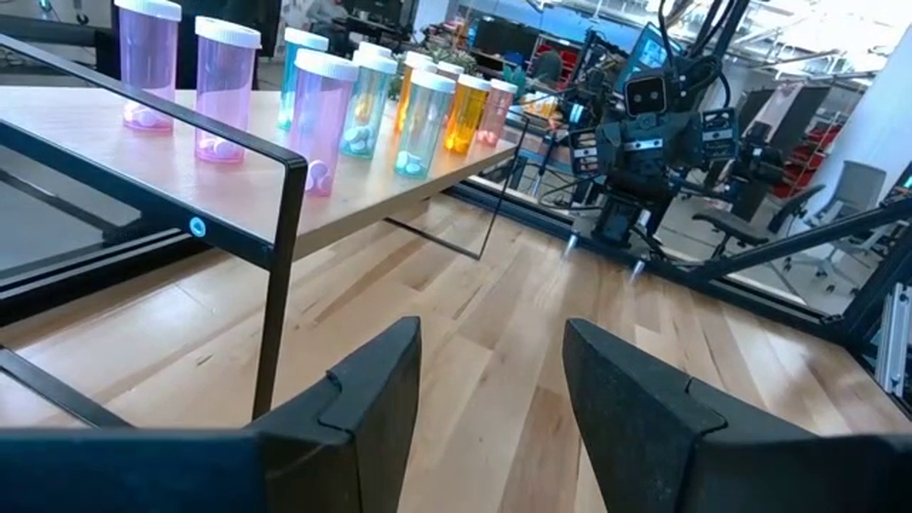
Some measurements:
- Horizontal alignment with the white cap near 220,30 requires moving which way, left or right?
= left
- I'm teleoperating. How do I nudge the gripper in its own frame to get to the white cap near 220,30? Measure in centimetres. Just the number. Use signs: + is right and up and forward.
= [-11.2, 8.1, 12.0]
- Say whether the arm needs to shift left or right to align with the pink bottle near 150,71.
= left
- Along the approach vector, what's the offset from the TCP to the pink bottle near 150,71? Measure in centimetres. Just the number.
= 14.3
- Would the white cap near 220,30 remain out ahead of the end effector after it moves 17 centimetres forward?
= no
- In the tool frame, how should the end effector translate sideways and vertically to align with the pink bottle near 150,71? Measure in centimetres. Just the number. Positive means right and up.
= [-16.1, 6.6]
